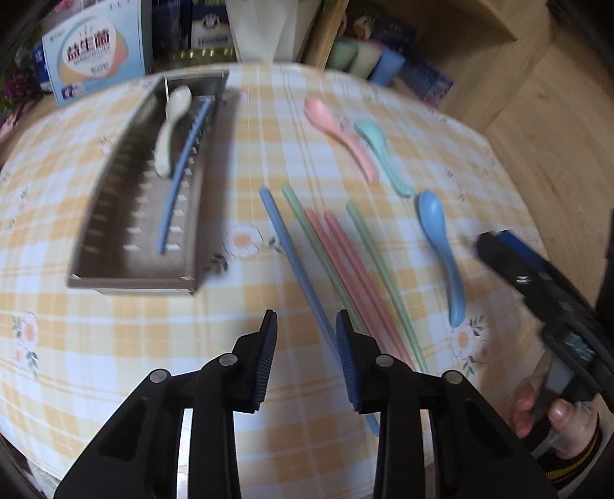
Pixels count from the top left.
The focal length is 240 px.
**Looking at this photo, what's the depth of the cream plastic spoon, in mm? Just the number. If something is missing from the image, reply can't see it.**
182

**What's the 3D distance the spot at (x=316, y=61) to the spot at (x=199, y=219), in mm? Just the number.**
372

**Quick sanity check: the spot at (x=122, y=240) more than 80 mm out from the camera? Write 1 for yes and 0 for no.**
1

